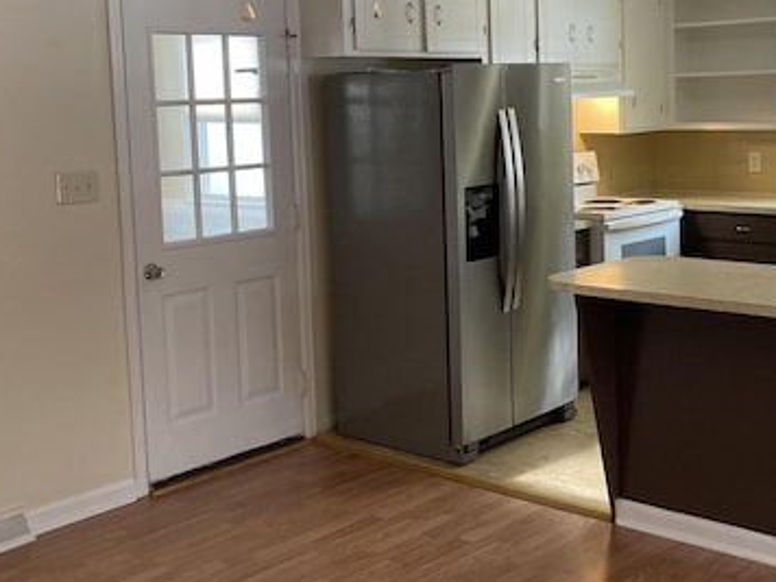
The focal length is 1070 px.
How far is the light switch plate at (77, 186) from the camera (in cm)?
384.0
